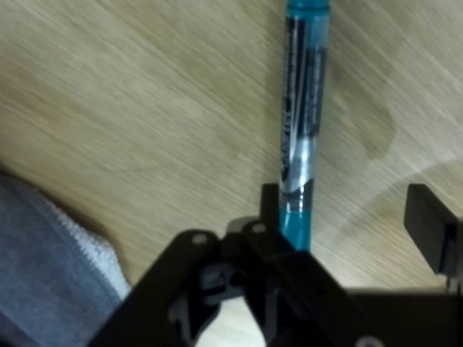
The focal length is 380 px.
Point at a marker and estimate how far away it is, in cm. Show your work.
Location: (300, 107)
Opposite edges: (283, 112), (321, 114)
Span in the image = √((321 - 283)² + (114 - 112)²) = 38 px
Real span ≈ 1.4 cm
Distance = focal length · real span / span in the image = 380 · 1.4 / 38 = 14.0 cm
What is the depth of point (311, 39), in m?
0.128
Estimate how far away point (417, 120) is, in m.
0.165
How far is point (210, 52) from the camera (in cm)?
14.7
